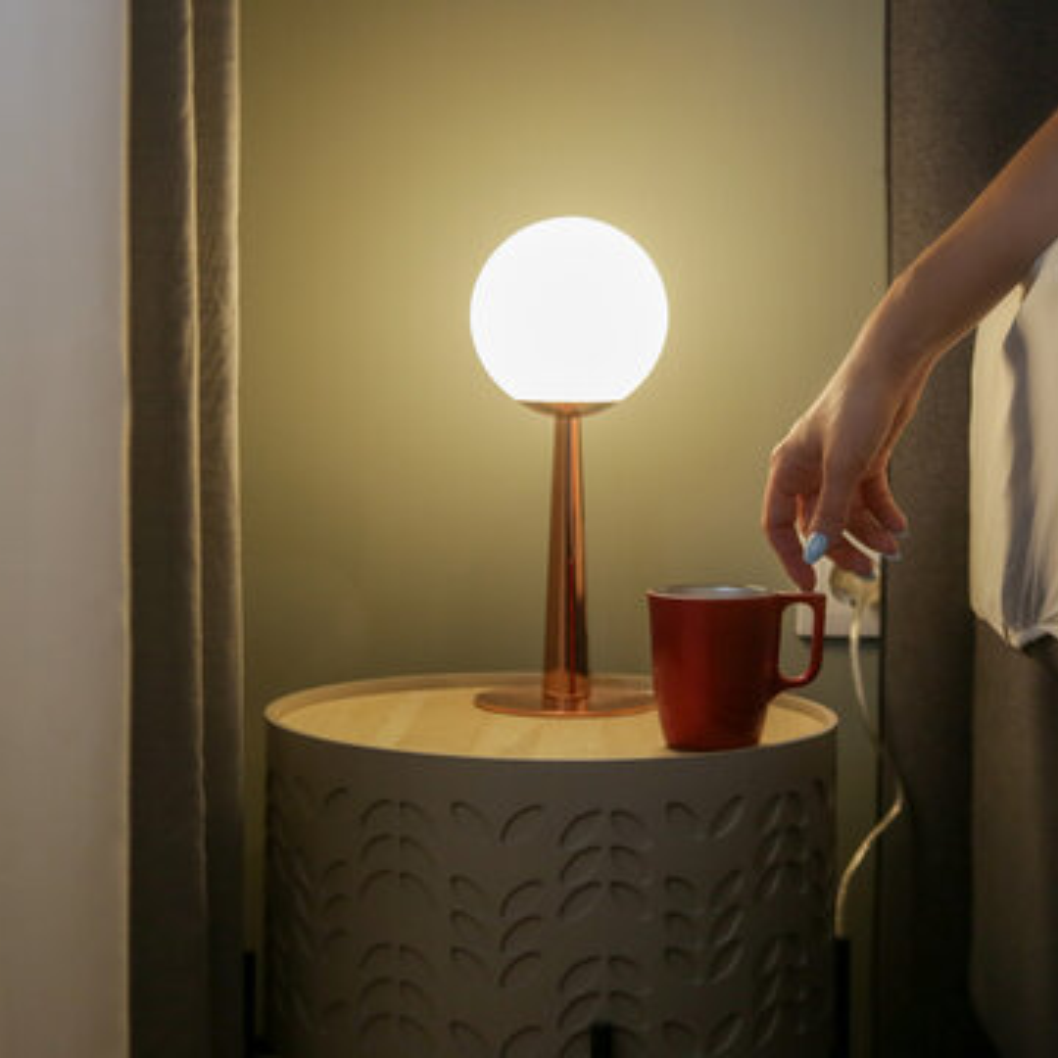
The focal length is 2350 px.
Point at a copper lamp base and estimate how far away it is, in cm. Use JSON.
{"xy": [568, 603], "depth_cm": 152.5}
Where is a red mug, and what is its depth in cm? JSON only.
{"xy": [724, 659], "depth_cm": 135.6}
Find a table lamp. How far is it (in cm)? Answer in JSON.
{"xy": [571, 371], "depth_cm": 148.3}
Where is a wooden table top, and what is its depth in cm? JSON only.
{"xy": [498, 733], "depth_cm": 143.6}
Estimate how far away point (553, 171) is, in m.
1.693
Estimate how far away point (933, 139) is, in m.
1.623
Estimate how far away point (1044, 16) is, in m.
1.605
